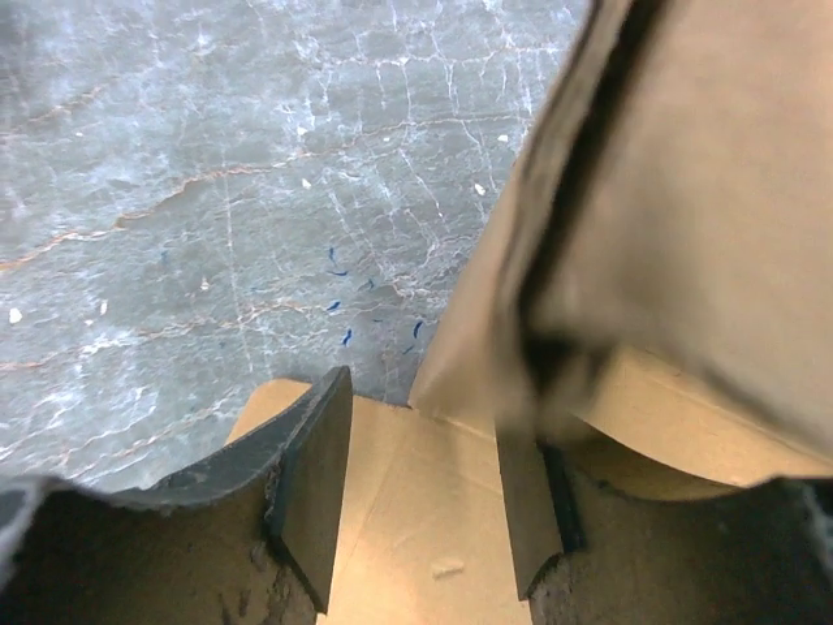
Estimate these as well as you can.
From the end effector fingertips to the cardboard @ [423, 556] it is 8.0 centimeters.
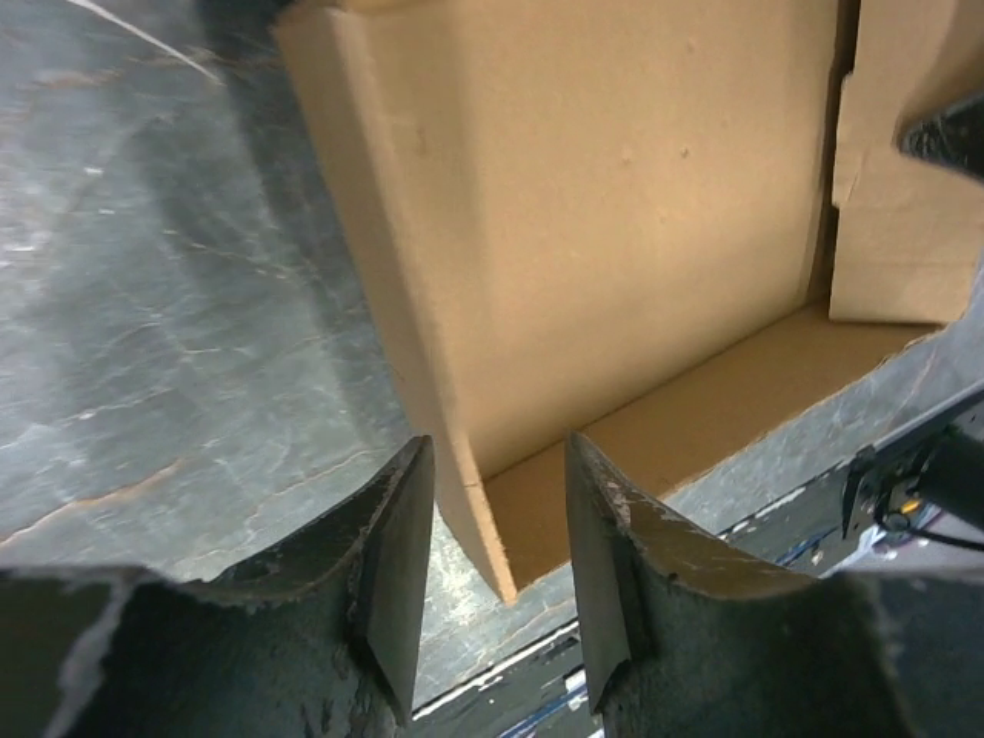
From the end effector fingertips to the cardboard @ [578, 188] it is 11.8 centimeters.
